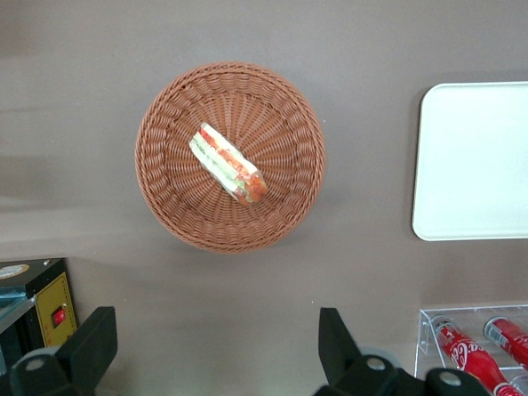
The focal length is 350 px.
Tell me how far the end effector's fingertips are from the basket at [254, 108]. Measure in centimeters.
44.9 centimeters

